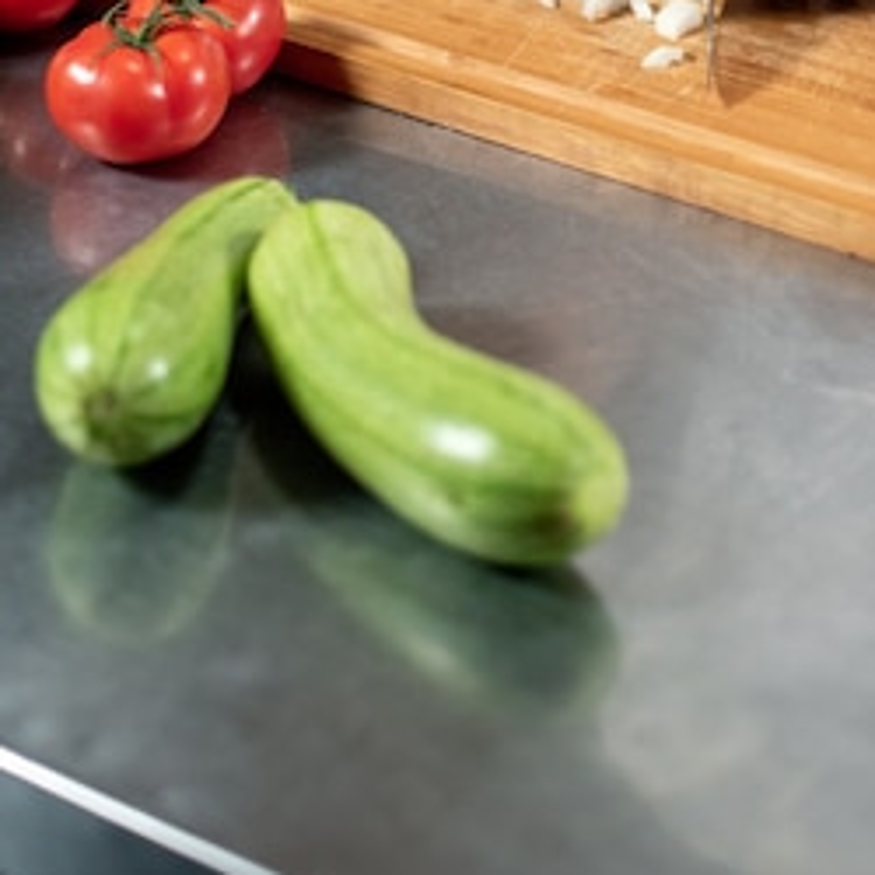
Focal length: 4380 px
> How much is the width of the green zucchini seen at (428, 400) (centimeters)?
6.6cm
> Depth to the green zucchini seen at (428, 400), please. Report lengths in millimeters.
1668mm
